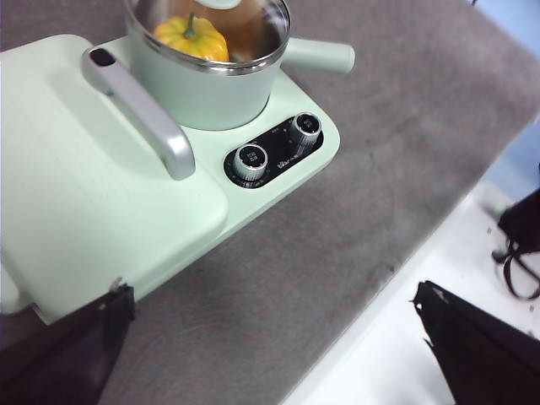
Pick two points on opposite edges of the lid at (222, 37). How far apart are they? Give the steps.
True span ≈ 13.4 cm
Edges: (142, 37), (288, 37)
Apparent span = 288 - 142 = 146 px
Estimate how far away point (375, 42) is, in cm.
66.2
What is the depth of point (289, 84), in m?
0.473
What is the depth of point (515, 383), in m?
0.078
